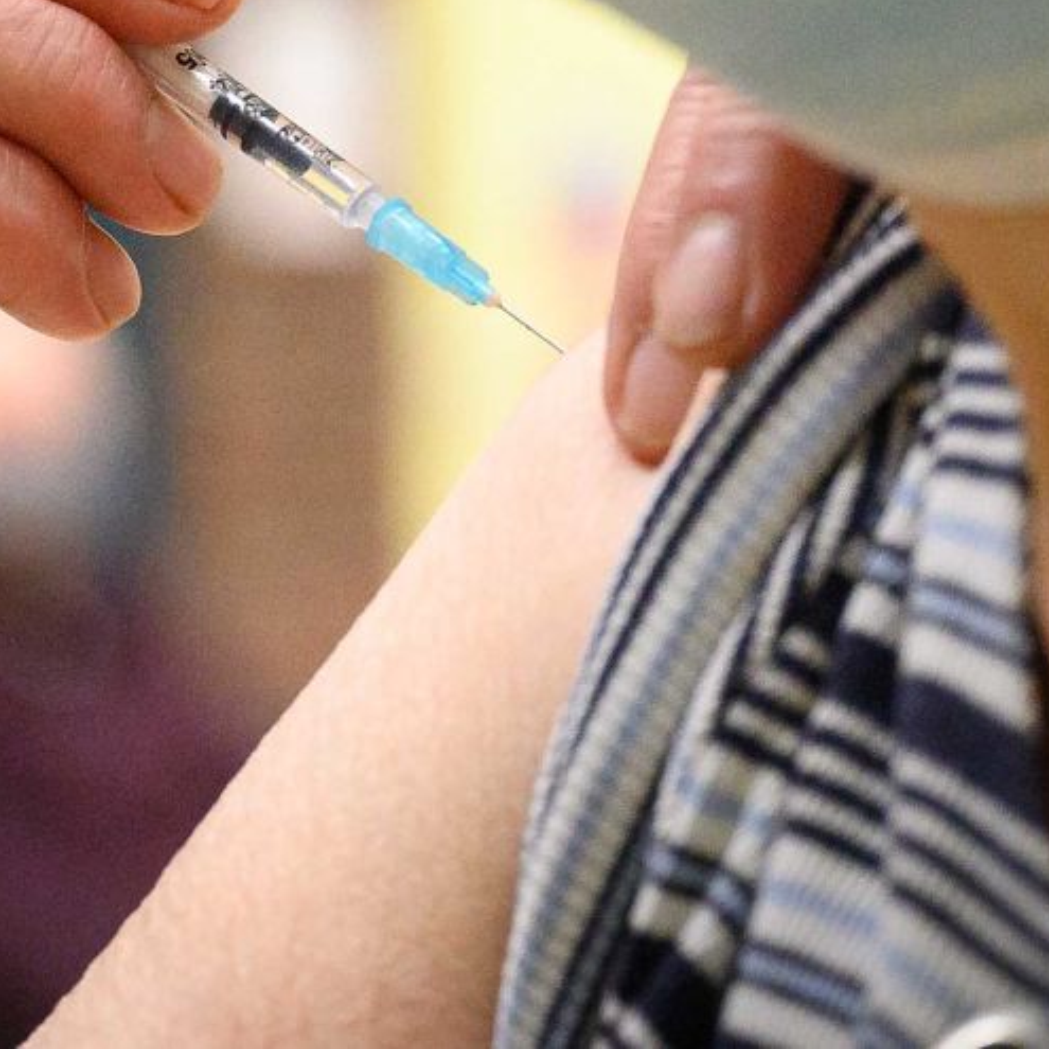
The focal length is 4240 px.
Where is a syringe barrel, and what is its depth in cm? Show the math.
Position in the image: (259, 130)
Opposite edges: (134, 47), (374, 212)
Size in pixels = √((374 - 134)² + (212 - 47)²) = 291 px
Physical size ≈ 3.7 cm
Distance = focal length × physical size / size in pixels = 4240 × 3.7 / 291 = 53.9 cm
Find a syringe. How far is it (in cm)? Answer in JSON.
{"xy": [189, 79], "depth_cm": 53.8}
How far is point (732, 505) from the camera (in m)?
0.50
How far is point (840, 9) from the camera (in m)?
0.42
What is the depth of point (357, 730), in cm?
53.9
